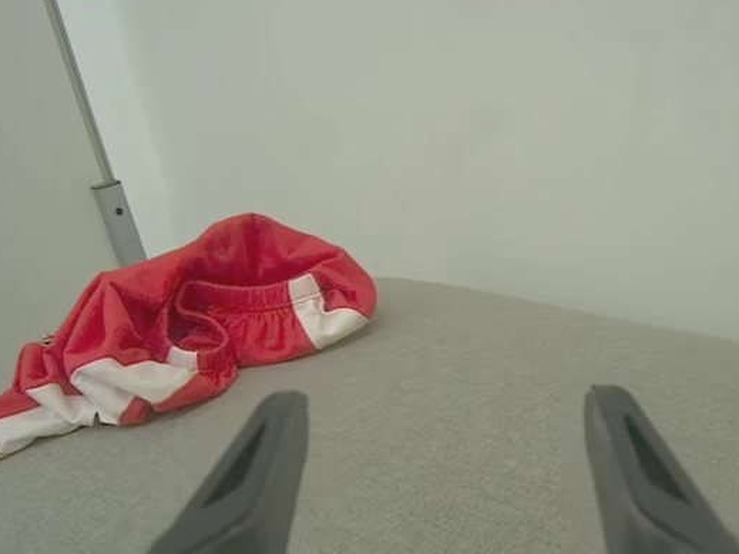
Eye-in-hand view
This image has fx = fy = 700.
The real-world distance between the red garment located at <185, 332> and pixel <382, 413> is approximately 172 mm.
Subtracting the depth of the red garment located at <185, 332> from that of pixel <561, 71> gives 124 mm.
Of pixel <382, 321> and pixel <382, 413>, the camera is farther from pixel <382, 321>.
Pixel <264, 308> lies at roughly 473 mm from the camera.
